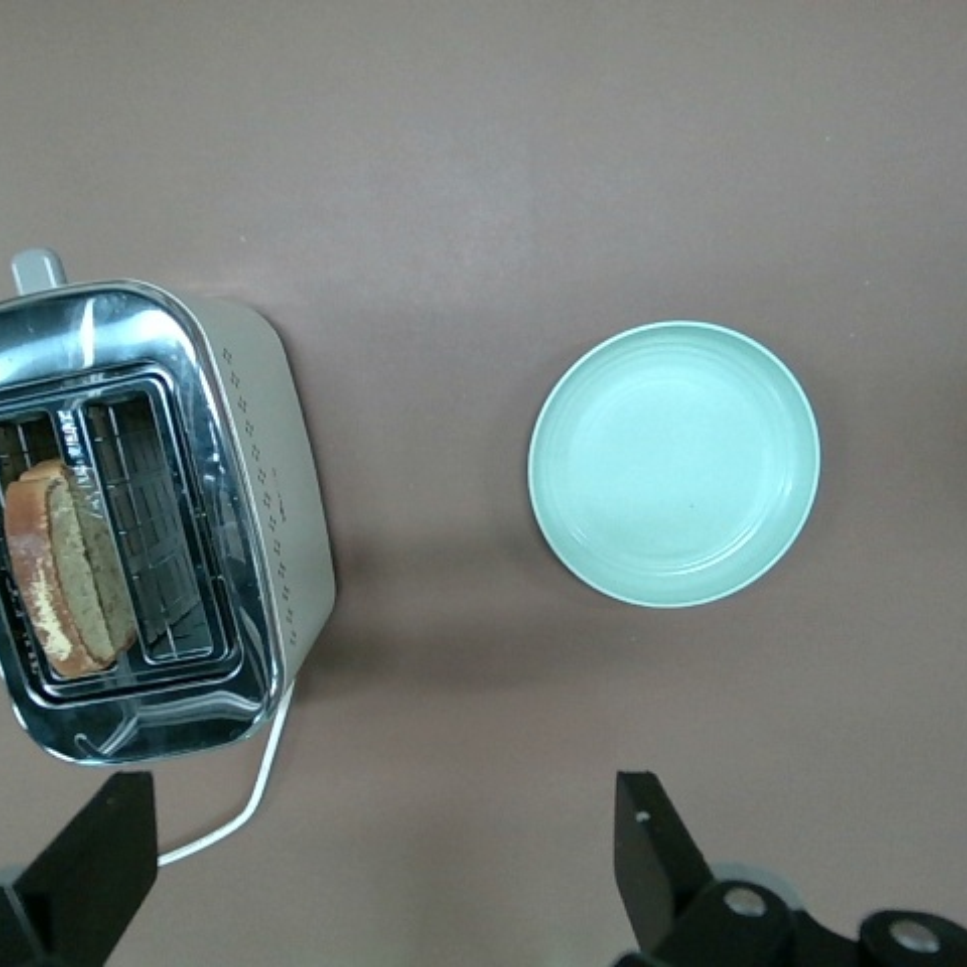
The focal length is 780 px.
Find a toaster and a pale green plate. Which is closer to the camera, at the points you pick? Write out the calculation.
Toaster: pixel (160, 393), depth ≈ 37.9 cm
Pale green plate: pixel (675, 448), depth ≈ 54.8 cm
Depths: 37.9 < 54.8
Closer: toaster
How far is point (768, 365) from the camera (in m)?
0.523
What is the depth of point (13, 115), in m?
0.529
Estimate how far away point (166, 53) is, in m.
0.519
